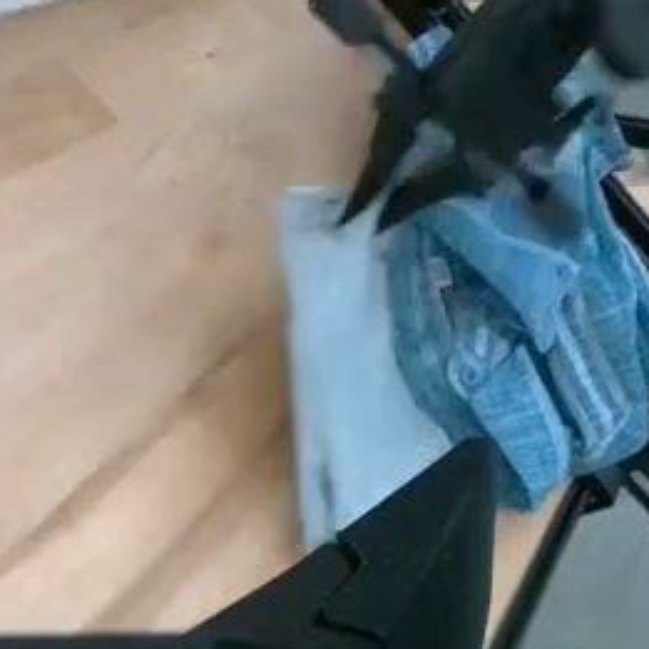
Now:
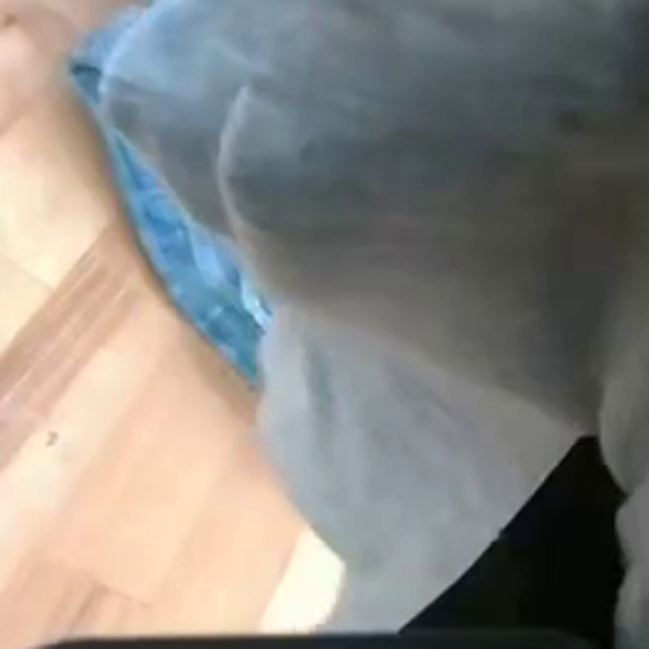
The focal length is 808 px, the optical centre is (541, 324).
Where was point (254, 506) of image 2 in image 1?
hidden
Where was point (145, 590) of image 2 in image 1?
hidden
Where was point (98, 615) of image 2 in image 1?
hidden
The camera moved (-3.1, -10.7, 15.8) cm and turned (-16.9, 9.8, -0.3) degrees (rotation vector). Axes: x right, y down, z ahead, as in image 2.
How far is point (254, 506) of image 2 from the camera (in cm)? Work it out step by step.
Match in image 1: hidden, so can't triangulate
Estimated depth ≈ 34.0 cm
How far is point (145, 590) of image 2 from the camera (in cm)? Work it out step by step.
Match in image 1: hidden, so can't triangulate
Estimated depth ≈ 29.9 cm
